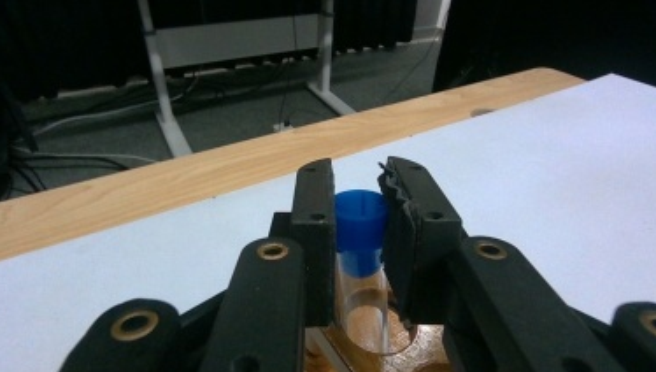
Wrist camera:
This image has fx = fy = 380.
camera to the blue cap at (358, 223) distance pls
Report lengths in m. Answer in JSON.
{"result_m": 0.09}
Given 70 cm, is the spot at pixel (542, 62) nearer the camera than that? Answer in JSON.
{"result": false}
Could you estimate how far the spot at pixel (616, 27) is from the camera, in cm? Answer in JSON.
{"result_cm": 102}
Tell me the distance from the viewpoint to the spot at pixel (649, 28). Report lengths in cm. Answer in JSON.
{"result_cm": 95}
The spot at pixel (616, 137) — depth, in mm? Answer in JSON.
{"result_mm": 401}
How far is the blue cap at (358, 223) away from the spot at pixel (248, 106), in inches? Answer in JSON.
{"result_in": 71}
